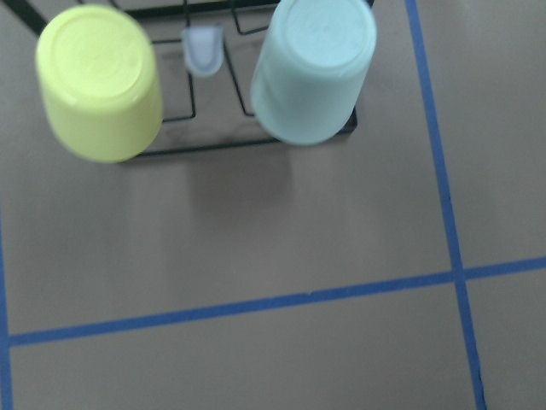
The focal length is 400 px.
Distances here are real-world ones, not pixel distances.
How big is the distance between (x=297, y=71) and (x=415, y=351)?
0.265m

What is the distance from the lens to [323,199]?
1.176 ft

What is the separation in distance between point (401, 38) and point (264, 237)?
22.6 centimetres

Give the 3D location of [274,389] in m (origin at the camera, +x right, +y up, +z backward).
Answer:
(0.001, -0.158, -0.344)

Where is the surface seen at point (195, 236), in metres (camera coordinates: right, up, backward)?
(-0.069, -0.026, -0.355)

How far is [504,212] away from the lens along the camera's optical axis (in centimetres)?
35.9

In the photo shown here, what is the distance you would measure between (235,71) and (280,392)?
0.953 feet

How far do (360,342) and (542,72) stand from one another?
0.997 feet

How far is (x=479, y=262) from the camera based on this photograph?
1.163 feet

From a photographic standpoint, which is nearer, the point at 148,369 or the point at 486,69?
the point at 148,369

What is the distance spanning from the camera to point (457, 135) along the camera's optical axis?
365mm

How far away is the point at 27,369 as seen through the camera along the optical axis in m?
0.343

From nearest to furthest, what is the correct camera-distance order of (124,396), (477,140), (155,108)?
(155,108) < (124,396) < (477,140)

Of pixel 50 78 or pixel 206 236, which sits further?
pixel 206 236

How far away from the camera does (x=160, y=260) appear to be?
35.2 centimetres

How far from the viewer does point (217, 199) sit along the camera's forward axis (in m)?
0.358

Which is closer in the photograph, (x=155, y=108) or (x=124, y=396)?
(x=155, y=108)

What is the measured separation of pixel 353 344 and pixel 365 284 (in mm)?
54

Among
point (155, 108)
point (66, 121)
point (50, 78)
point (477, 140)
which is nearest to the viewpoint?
point (50, 78)

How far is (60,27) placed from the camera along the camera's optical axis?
0.202 meters

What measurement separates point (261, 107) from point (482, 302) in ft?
0.856

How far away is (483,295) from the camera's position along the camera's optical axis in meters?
0.352

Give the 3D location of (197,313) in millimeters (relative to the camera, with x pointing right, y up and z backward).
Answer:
(-67, -94, -349)
